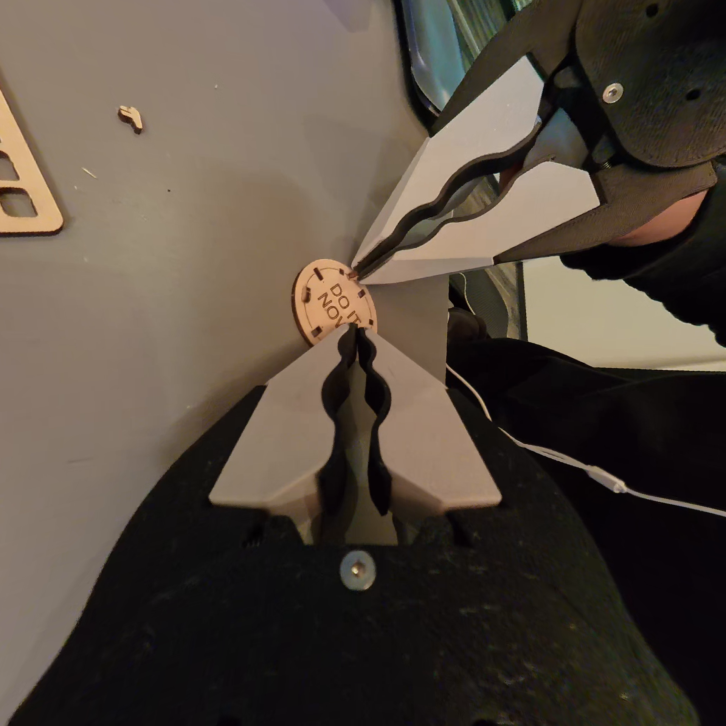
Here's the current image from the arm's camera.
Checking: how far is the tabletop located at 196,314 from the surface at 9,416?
5.2 cm.
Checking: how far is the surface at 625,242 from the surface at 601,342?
257.1 cm.
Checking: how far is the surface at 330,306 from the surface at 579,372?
20.3 cm.
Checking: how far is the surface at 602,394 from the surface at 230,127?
25.7 cm.
